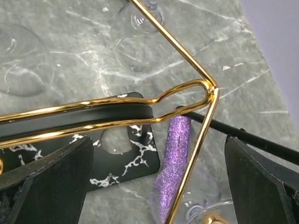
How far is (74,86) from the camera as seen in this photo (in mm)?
441

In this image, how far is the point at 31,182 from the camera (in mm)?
87

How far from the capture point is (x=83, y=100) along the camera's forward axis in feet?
1.461

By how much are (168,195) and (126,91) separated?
7.45 inches

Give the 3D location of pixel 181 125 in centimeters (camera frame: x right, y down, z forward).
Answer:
(5.4, 2.3, 42.2)

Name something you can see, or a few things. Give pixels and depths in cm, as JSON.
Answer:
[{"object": "purple glittery stick", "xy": [174, 146], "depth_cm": 41.7}]

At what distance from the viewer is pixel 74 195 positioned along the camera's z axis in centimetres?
12.2

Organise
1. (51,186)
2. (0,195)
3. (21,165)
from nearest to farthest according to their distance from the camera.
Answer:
(0,195)
(51,186)
(21,165)

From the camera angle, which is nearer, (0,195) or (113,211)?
(0,195)

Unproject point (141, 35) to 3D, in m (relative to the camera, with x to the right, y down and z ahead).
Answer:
(-0.015, -0.142, 0.475)

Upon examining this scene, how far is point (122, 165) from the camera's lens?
410 millimetres

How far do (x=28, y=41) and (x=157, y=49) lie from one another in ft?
0.732

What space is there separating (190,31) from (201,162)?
0.827 feet

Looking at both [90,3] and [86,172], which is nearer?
[86,172]

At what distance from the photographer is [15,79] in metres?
0.430

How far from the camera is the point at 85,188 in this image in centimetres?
13.9

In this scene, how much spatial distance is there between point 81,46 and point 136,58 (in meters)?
0.098

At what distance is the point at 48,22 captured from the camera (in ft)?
1.494
